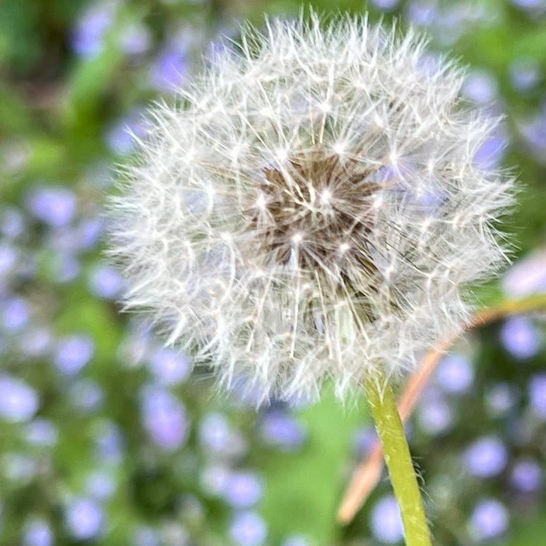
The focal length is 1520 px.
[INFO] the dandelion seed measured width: 0.04 m
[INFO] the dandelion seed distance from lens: 0.16 m
